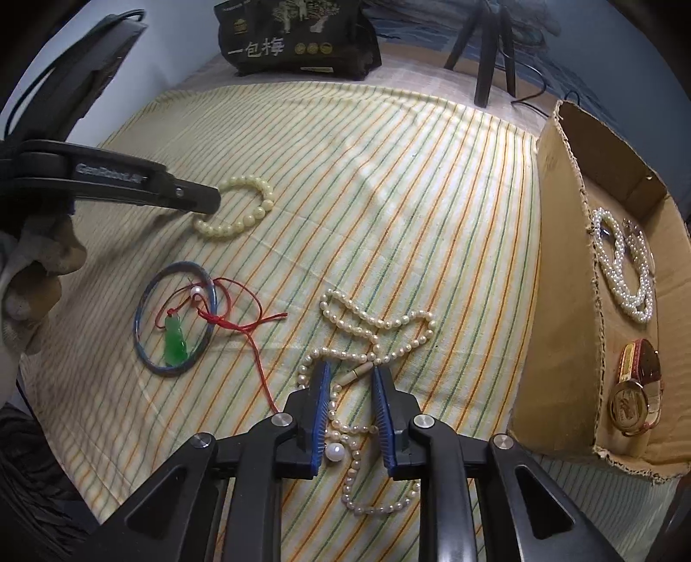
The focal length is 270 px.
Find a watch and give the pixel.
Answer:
(635,389)

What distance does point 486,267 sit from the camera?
131 mm

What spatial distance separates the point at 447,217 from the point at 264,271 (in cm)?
10.9

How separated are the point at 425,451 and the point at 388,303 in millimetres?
75

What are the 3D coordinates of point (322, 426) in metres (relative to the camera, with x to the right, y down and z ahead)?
(-0.008, 0.042, 0.082)

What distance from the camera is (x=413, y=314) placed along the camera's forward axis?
12.4cm

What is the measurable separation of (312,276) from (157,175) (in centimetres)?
9.3

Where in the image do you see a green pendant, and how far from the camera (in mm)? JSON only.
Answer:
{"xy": [174, 340], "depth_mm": 128}

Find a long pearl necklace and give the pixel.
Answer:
(375, 322)

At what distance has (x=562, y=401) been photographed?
0.07 meters

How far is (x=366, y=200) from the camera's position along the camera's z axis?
0.15 metres

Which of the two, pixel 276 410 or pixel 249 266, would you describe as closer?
pixel 276 410

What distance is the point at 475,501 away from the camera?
0.09 meters

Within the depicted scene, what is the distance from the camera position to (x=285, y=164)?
0.561 ft

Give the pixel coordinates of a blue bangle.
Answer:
[143, 311]

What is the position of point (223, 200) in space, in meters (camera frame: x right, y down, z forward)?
(-0.086, -0.070, 0.163)

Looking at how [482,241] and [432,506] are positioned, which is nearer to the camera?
[432,506]

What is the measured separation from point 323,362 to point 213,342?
6.0 cm

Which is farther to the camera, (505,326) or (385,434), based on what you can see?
(505,326)

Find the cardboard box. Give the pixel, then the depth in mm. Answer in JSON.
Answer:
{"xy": [557, 259], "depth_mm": 99}

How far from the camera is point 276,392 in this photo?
4.54 inches

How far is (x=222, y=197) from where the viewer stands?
0.539 ft
